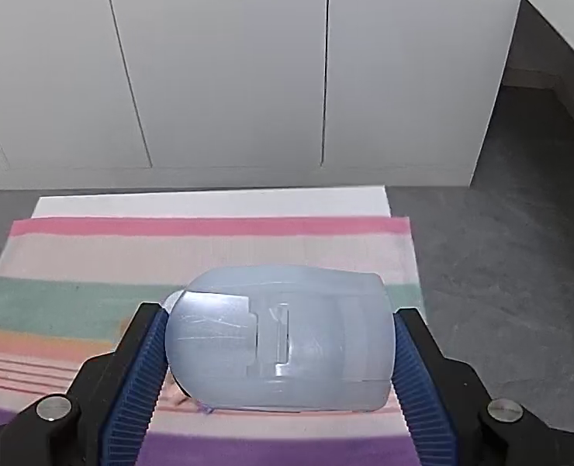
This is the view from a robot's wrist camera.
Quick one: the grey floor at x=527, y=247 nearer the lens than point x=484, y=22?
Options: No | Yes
No
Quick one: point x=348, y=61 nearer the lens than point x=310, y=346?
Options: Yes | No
No
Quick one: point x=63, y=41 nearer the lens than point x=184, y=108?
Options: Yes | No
Yes
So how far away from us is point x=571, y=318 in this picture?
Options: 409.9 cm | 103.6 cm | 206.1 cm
103.6 cm
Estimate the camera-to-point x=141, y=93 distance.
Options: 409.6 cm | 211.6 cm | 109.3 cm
109.3 cm
